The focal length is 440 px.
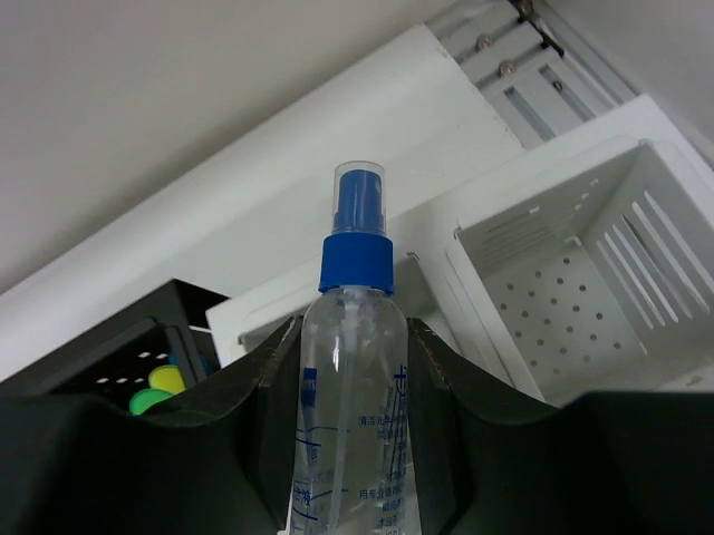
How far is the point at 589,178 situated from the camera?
16.3 centimetres

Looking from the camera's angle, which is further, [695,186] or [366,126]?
[366,126]

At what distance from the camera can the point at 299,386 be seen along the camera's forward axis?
0.125m

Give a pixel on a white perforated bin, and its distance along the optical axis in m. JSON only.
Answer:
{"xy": [626, 166], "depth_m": 0.166}

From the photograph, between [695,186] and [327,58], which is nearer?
[695,186]

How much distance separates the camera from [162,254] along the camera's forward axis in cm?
33.4

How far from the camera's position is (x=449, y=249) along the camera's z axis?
15.9 cm

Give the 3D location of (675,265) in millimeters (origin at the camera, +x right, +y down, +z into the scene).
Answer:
(124, 0, 167)

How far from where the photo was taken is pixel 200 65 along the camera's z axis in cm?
28.2

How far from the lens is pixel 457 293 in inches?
6.06

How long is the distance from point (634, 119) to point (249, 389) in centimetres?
15.9

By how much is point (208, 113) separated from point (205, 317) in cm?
19.0

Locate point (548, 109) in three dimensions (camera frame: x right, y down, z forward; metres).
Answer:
(0.140, -0.112, 0.313)

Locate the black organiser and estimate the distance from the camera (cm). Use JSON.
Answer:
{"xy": [112, 351], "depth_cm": 18.1}

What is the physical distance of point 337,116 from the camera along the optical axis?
0.330 meters

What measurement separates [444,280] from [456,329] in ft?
0.059

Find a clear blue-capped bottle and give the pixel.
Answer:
(357,279)

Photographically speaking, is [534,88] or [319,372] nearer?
[319,372]

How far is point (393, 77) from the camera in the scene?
1.076 ft

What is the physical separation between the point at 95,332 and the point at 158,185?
0.650 feet
